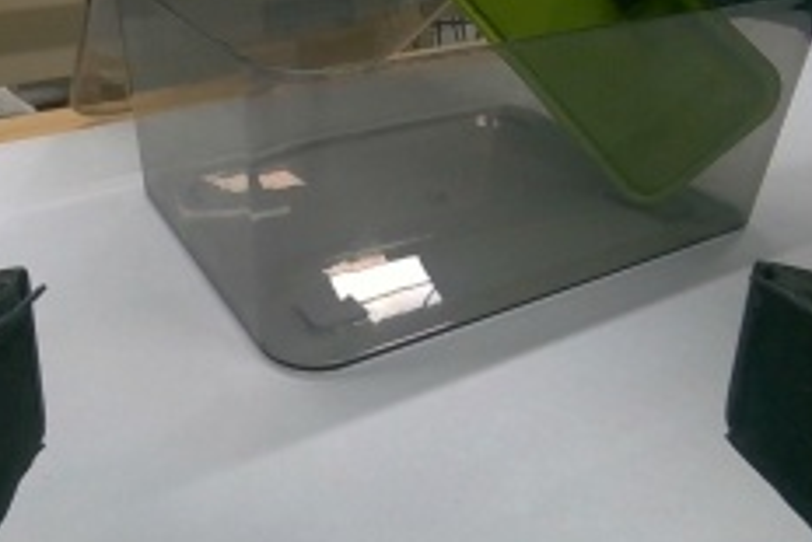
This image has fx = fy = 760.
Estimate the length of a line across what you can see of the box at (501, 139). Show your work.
Actual size ≈ 25.1 cm
Opposite edges: (145, 166), (780, 119)
Apparent size = sqrt((780 - 145)^2 + (166 - 119)^2) = 637 px
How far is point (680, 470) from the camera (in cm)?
20.5
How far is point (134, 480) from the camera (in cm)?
20.4
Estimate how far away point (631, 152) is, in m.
0.26
